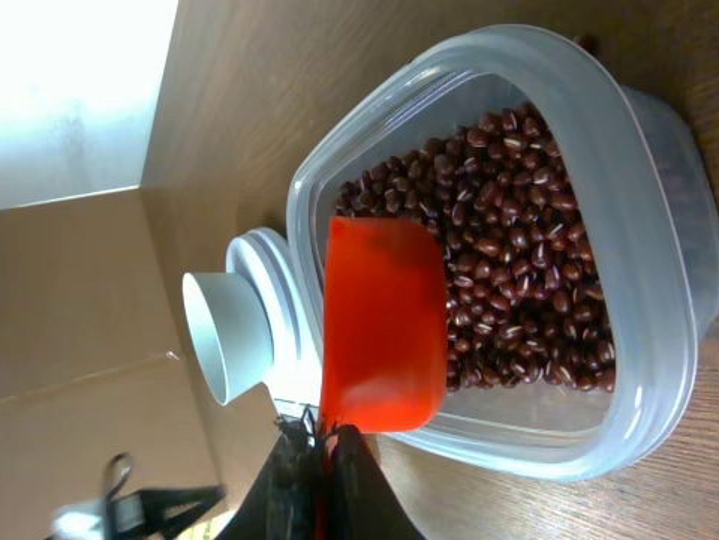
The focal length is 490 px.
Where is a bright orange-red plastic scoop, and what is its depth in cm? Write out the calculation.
Pixel: (385, 290)
Endpoints: (323, 323), (445, 327)
Size in pixels = √((445 − 323)² + (327 − 323)²) = 122 px
True size ≈ 3.1 cm
Distance from the camera = focal length × true size / size in pixels = 490 × 3.1 / 122 = 12.5 cm
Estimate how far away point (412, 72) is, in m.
0.135
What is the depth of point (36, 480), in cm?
103.0
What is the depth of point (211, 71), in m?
0.522
